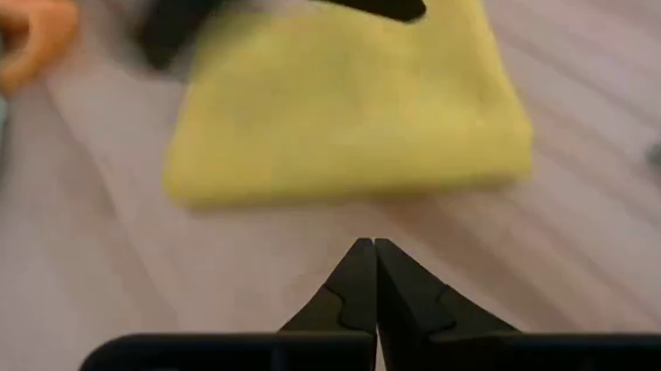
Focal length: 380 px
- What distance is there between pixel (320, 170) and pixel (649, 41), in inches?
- about 8.6in
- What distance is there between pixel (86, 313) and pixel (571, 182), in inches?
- about 10.3in
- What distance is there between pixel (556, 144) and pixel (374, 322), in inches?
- about 7.4in
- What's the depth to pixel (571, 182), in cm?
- about 19.0cm
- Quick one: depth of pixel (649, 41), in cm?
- about 22.4cm
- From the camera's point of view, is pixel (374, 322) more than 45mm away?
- yes
